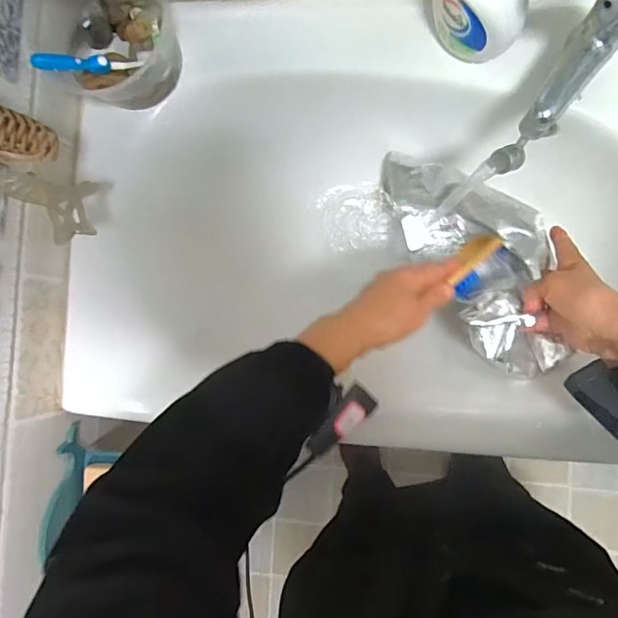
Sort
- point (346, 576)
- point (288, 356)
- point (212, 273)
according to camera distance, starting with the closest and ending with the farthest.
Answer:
point (288, 356)
point (346, 576)
point (212, 273)

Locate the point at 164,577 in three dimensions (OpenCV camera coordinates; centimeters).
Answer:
(-8.4, 15.6, 27.6)

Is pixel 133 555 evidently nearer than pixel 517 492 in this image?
Yes

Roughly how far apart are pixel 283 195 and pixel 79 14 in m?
0.30

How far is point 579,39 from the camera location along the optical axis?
41.5 cm

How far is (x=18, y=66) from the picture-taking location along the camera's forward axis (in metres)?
0.47

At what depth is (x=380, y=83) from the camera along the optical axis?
1.878ft

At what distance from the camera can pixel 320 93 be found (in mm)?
587

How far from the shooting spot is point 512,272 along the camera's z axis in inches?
20.03

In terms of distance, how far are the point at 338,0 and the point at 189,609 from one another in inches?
22.51

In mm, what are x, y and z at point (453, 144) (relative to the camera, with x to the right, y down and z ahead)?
(180, -205, 594)

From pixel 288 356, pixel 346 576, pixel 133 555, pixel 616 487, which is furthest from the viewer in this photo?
pixel 616 487

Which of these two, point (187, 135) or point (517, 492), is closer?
point (187, 135)

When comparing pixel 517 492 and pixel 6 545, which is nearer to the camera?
pixel 6 545

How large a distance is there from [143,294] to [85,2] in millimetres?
321

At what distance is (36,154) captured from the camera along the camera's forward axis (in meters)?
0.41

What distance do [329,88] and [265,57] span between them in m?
0.09

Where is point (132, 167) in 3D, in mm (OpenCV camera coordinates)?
(-207, -166, 557)

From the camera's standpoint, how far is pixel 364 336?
1.354 feet

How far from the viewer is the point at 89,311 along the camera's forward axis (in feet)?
1.82

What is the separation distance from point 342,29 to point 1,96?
357 millimetres

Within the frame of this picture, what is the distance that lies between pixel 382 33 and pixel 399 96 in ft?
0.24

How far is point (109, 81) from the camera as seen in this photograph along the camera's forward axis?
0.51 metres
